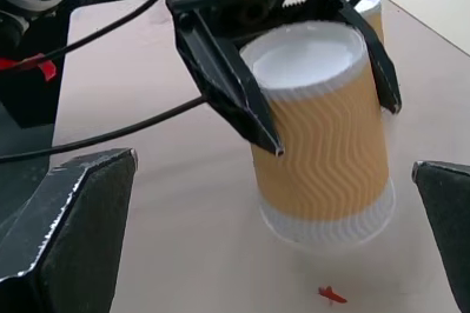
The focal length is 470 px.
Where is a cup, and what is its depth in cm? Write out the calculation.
Pixel: (325, 192)
Endpoints: (298, 23), (335, 250)
Span in pixels = √((335 - 298)² + (250 - 23)²) = 230 px
Actual span ≈ 11.2 cm
Distance = focal length × actual span / span in pixels = 470 × 11.2 / 230 = 22.9 cm
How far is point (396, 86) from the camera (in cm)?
22.1
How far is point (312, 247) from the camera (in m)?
0.232
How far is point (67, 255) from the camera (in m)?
0.064
